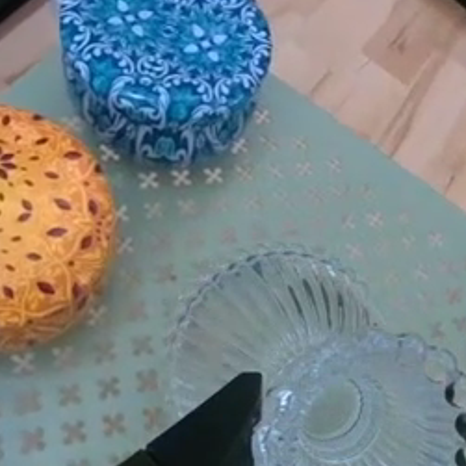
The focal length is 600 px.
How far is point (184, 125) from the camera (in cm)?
17.9
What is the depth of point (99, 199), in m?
0.162
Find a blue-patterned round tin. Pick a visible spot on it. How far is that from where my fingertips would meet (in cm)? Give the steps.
Where the fingertips would meet: at (372, 405), depth ~ 11.0 cm
Blue-patterned round tin: at (166, 32), depth ~ 18.4 cm
Forward = object depth - fingertip depth = 18.4 - 11.0 = 7.4 cm
Right of the fingertips ~ -5.6 cm
Down from the fingertips ~ -10.2 cm
Total distance = sqrt(forward**2 + right**2 + down**2) = sqrt(7.4**2 + (-5.6)**2 + (-10.2)**2) = 13.8 cm
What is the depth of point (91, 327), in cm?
18.8
